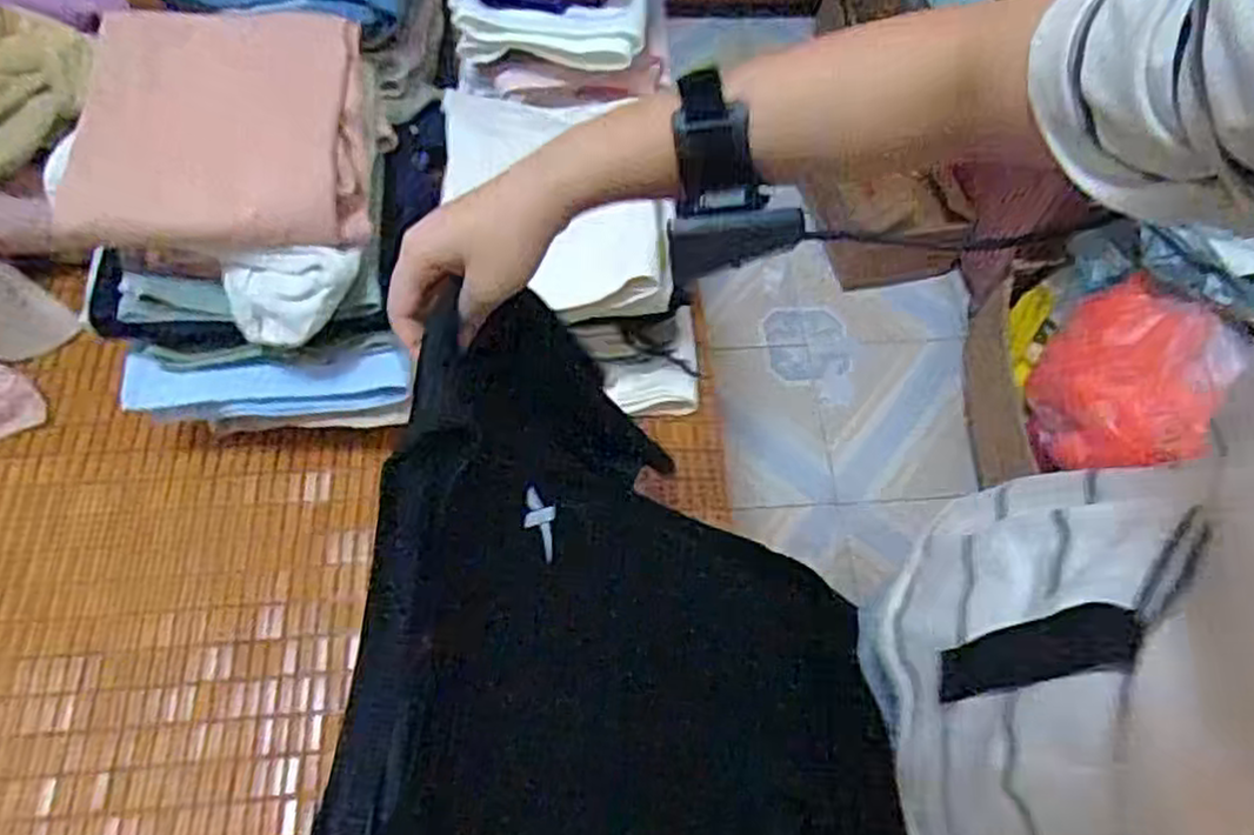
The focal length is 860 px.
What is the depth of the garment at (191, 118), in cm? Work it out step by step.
Endpoints: (49, 196), (370, 196)
Actual size ≈ 26.2 cm
Size in the image = 370 - 49 = 321 px
Distance from the camera = focal length × actual size / size in the image = 860 × 26.2 / 321 = 70.2 cm
